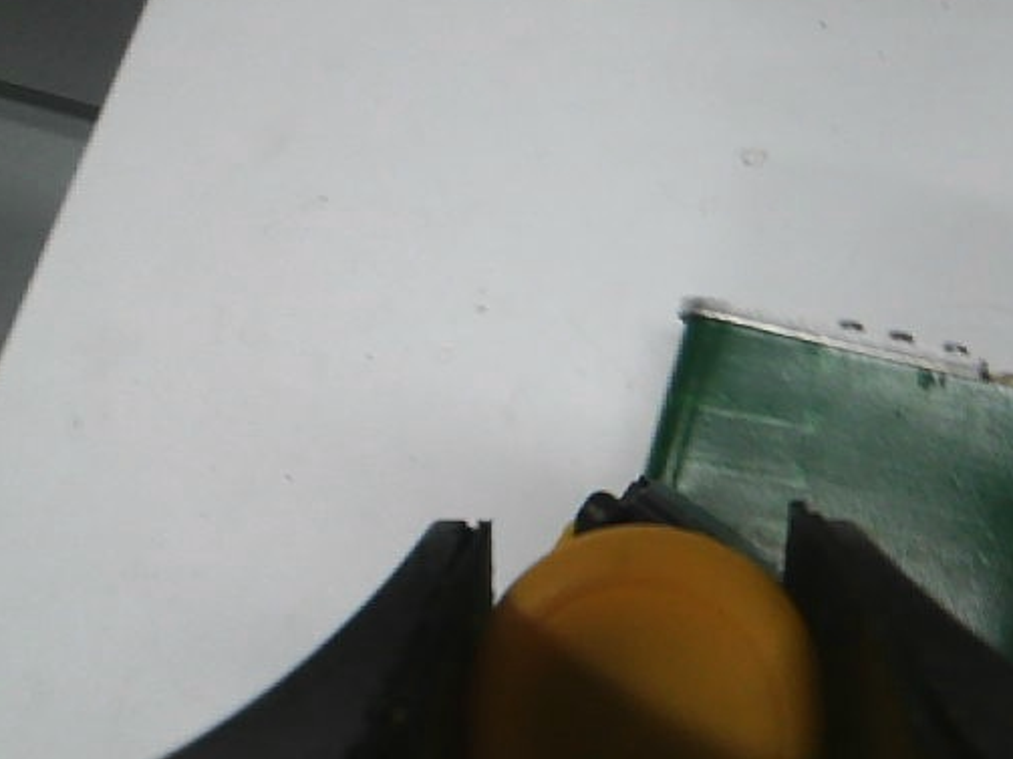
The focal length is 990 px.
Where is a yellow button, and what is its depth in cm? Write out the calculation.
Location: (645, 751)
Endpoints: (472, 706), (820, 706)
Span in pixels = 820 − 472 = 348 px
True span ≈ 3.7 cm
Distance = focal length × true span / span in pixels = 990 × 3.7 / 348 = 10.5 cm
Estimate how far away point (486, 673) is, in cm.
10.6
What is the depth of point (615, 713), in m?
0.102
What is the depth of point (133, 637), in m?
0.324
